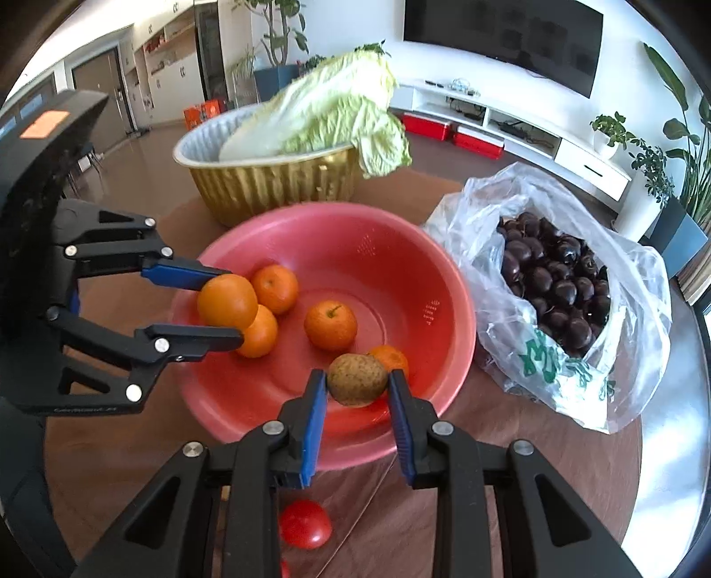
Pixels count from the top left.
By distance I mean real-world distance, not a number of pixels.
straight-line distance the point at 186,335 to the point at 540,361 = 20 centimeters.
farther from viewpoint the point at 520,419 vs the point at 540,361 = The point at 520,419.
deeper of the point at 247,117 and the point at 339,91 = The point at 247,117.
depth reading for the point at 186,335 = 12 centimeters.
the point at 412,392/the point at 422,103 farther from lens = The point at 422,103.
